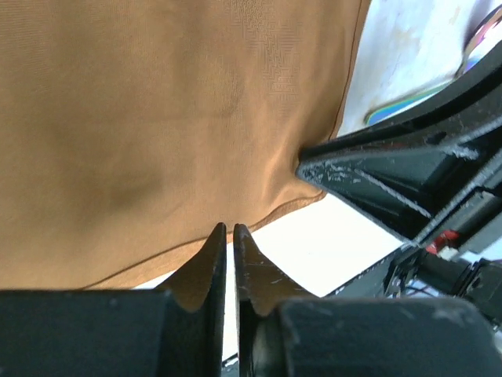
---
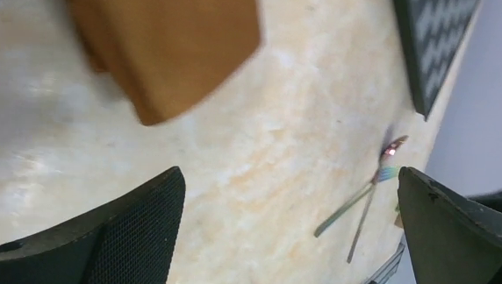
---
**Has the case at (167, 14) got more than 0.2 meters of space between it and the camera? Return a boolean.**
False

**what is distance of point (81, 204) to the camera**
0.179 meters.

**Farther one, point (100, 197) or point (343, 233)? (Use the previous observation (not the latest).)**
Point (343, 233).

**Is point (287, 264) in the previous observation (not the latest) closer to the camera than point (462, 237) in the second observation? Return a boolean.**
False

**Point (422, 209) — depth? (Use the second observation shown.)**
0.116 meters.

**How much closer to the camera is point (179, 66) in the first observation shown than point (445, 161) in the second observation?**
0.699 meters.

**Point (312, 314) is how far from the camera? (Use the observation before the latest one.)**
0.033 meters.

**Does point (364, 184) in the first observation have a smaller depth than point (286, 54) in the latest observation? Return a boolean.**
True

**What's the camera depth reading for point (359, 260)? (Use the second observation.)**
0.607 meters.

